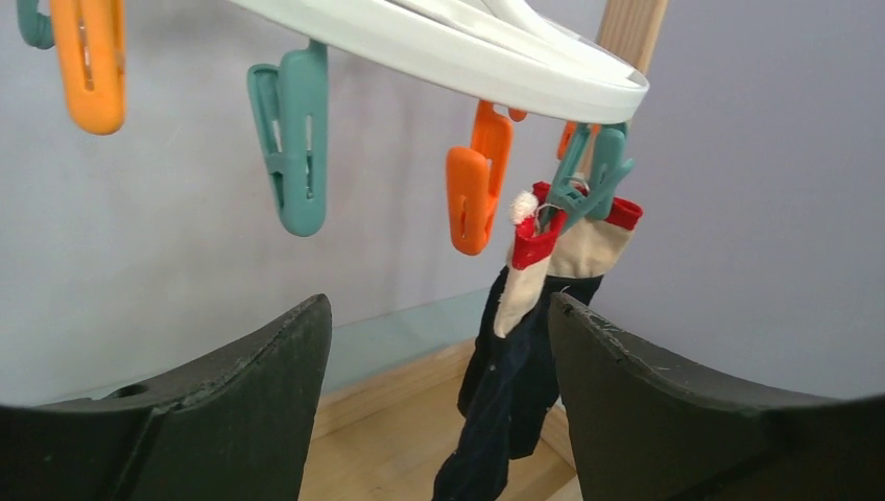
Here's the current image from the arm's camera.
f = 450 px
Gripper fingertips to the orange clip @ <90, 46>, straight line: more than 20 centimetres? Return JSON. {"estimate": false}
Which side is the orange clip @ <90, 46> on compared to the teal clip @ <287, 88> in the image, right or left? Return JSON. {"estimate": "left"}
